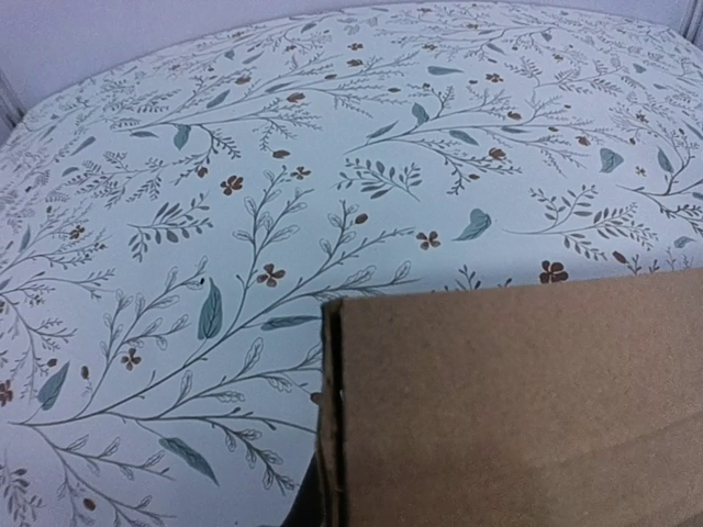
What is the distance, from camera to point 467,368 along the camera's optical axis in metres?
0.05

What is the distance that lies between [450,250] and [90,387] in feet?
0.67

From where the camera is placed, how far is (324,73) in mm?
308

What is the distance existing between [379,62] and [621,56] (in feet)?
0.99

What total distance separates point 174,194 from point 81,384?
0.448 ft

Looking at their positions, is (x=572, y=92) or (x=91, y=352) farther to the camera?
(x=572, y=92)

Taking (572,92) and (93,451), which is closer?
(93,451)

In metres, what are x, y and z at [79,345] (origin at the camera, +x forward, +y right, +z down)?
(0.174, -0.154, 0.050)

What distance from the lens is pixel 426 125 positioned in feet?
0.82

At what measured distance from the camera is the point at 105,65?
1.373 feet

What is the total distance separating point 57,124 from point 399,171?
42.3cm

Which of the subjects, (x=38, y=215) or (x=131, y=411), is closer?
(x=131, y=411)

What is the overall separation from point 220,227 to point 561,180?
0.700 feet

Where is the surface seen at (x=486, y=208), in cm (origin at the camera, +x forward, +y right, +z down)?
(20.1, 7.8, -2.8)

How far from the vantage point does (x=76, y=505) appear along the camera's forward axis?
4.80 inches

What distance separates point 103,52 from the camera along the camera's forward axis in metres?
0.40

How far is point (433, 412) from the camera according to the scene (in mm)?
48

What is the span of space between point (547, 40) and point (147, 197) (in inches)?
17.05

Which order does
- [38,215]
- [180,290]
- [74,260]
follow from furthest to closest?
[38,215]
[74,260]
[180,290]

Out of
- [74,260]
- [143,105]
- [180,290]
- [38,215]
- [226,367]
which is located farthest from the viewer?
[143,105]

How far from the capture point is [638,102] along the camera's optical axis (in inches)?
10.27

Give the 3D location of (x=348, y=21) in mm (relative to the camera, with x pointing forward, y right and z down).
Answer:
(385, 1, -281)

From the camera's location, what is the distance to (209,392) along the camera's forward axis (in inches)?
6.12
